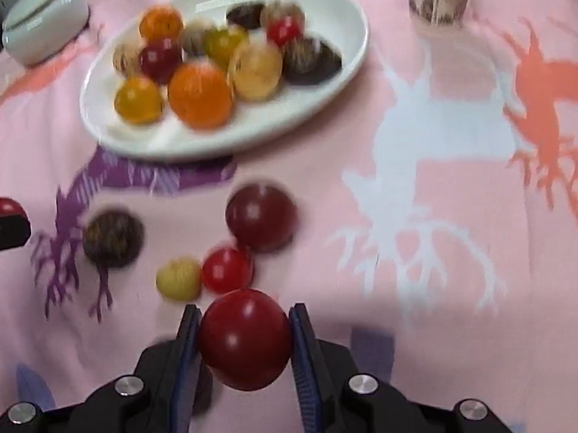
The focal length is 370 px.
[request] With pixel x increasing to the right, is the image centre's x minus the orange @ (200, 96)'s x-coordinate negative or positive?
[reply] Positive.
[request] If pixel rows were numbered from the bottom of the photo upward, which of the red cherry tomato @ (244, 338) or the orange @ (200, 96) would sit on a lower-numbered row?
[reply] The red cherry tomato.
